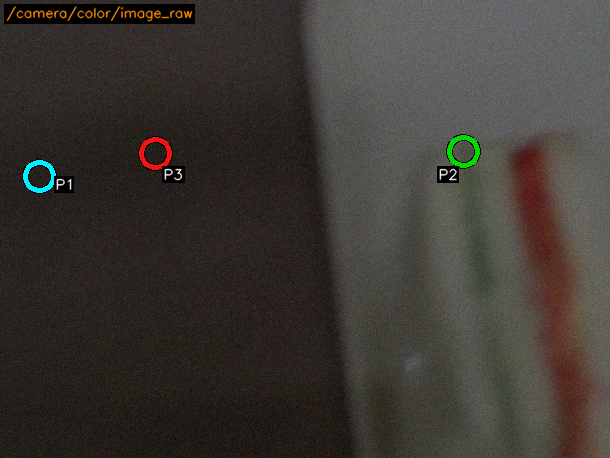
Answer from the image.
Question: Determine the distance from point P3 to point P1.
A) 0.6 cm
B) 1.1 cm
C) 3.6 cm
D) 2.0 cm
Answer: C

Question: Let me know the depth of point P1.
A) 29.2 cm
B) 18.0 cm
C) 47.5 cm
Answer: A

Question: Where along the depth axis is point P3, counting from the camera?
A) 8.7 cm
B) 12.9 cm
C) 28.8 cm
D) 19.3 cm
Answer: C

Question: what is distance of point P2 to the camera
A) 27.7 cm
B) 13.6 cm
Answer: A

